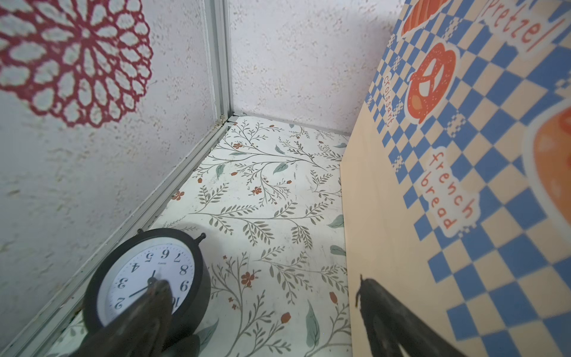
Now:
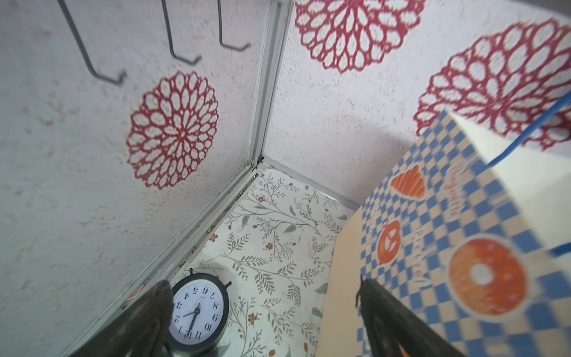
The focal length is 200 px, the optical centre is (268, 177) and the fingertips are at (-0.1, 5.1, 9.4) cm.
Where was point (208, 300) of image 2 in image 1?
[171, 264]
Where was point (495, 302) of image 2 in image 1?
out of view
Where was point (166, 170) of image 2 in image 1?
[73, 93]
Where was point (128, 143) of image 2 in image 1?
out of view
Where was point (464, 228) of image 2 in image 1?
out of view
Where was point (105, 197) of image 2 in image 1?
out of view
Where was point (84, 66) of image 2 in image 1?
out of view
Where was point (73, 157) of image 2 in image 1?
out of view
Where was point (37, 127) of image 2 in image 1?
out of view
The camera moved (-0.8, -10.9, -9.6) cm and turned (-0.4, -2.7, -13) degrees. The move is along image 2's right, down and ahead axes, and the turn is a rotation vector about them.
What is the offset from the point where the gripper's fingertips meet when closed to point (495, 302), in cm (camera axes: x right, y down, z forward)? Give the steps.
Same point in image 1: out of view, so can't triangulate
Estimated depth ~ 11.6 cm
Right of the camera ~ 13.2 cm
Down from the camera ~ 6.8 cm
Offset = (right, down, depth) - fingertips = (13.2, 6.8, 11.6) - (-0.1, 5.1, 9.4) = (13.3, 1.7, 2.2) cm
Would the fingertips close on that exact spot? no
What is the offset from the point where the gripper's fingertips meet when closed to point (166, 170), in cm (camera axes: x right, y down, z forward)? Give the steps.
Same point in image 1: (73, 93)
Lens distortion: small
With the camera's turn undone = (73, 93) rotated by (0.4, 2.7, 13) degrees = (113, 56)
Parallax in y = 56 - 170 = -114 px
Pixels from centre = 56 - 177 = -121 px
Depth = (focal length * move down - pixels from centre * move ahead) / parallax = (200 * (-10.9) - (-121) * (-9.6)) / (-114) = (-2180 - 1161.6) / (-114) = -3341.6 / (-114) = 29.3 cm
Right of the camera = (x - centre x) * depth / focal length = (166 - 268) * 29.3 / 200 = -14.9 cm
Down from the camera = (y - centre y) * depth / focal length = (170 - 177) * 29.3 / 200 = -1.0 cm
Offset = (right, down, depth) - fingertips = (-14.9, -1.0, 29.3) - (-0.1, 5.1, 9.4) = (-14.8, -6.1, 19.9) cm
Would the fingertips close on that exact spot? no
